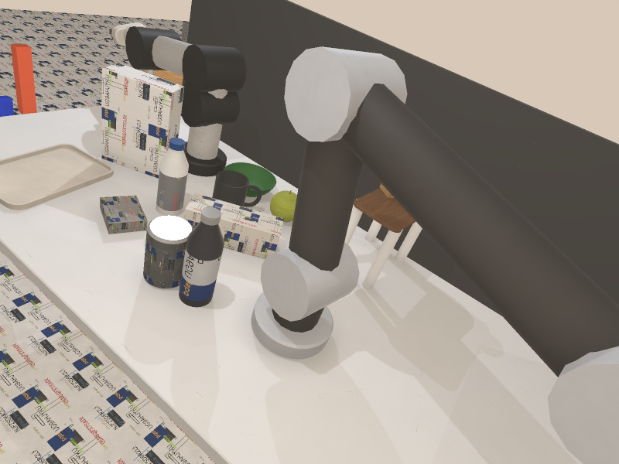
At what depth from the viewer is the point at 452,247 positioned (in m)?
0.413

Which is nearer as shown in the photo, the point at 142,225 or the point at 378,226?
the point at 142,225

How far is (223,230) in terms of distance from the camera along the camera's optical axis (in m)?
0.814

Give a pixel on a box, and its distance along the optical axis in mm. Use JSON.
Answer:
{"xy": [123, 214], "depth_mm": 789}

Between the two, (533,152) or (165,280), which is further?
(533,152)

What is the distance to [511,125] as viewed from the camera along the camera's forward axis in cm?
89.5

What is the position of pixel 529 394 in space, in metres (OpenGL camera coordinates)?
(0.412, -0.304, -0.762)

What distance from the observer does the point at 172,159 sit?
0.798 meters

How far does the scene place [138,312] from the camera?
652 mm

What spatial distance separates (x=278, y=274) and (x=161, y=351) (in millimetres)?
211

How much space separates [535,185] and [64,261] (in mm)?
959

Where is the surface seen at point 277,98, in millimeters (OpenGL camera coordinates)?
(-95, 396, -1205)

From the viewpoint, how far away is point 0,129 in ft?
3.085

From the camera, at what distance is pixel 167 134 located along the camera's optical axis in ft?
2.963

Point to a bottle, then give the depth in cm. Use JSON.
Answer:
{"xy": [202, 260], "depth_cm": 63.4}

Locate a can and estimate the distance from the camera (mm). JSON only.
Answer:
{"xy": [165, 250], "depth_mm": 652}

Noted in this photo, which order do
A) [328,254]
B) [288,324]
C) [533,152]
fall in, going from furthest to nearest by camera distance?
[533,152], [288,324], [328,254]

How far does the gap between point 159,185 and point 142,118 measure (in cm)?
17.6

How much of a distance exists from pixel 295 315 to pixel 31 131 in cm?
82.4

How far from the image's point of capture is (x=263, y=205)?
101.0 centimetres
